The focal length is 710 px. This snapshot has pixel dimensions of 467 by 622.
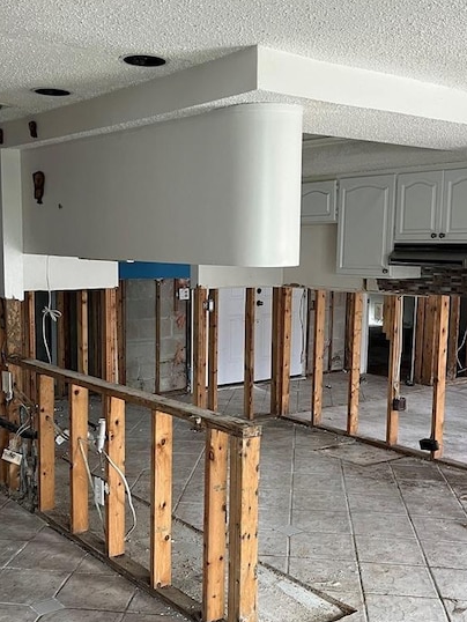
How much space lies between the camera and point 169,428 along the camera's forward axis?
3334mm

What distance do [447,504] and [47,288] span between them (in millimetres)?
3118

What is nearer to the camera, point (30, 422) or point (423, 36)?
point (423, 36)

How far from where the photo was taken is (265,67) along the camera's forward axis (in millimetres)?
2714

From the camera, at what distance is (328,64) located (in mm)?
2920

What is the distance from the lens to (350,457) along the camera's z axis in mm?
5990

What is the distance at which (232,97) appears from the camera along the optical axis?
2.84 metres

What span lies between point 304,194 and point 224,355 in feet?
10.1

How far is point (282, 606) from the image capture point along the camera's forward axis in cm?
337

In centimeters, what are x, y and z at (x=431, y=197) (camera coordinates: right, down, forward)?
(144, -82, 526)

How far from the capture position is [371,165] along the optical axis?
566 cm

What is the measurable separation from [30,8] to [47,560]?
278 cm

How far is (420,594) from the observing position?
11.6ft

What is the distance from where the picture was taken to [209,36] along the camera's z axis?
2545 mm

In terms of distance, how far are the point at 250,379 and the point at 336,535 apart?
3046 millimetres

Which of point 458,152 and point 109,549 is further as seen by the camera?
point 458,152

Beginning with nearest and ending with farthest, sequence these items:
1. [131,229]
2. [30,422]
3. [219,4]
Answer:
[219,4]
[131,229]
[30,422]

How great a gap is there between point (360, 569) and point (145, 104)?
103 inches

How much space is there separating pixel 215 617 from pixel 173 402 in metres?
0.99

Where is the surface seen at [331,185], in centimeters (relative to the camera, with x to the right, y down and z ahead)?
(85, -109, 630)

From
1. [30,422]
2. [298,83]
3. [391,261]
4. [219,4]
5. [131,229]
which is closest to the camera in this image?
[219,4]

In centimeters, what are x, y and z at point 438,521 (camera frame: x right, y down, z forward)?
(131, 135, 454)

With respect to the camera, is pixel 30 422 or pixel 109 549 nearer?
pixel 109 549
